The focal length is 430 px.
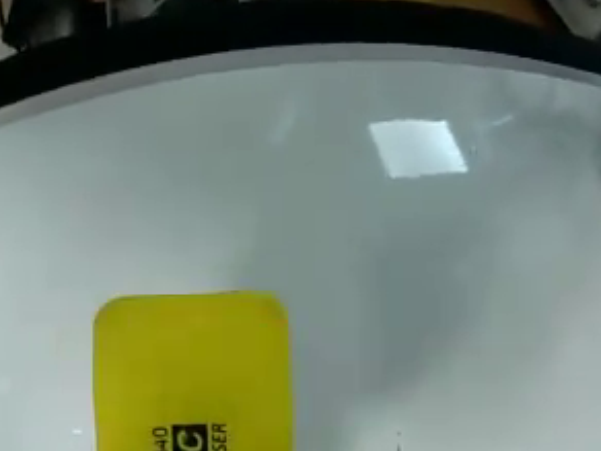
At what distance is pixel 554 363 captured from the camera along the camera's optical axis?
22.1cm

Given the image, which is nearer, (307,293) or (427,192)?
(307,293)

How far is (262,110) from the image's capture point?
24.1 centimetres

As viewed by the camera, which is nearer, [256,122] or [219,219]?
[219,219]

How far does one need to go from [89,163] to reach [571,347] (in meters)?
0.300

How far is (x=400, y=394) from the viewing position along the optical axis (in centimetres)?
19.7

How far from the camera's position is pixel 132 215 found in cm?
20.6

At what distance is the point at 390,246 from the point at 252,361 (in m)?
0.145

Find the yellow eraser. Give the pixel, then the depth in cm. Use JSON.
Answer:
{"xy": [190, 439], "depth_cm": 8.2}

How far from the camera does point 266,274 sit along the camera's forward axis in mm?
206

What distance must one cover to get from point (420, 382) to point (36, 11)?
1.016m

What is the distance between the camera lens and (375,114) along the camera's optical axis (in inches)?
10.01

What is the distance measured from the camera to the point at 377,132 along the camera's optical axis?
0.249m

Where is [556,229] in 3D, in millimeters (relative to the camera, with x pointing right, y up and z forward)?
(172, 9, 255)

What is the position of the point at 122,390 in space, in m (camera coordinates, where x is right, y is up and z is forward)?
(-0.039, -0.035, 0.084)

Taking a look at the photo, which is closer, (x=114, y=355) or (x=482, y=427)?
(x=114, y=355)

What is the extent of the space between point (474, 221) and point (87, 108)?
0.754 feet

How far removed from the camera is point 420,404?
0.647 ft
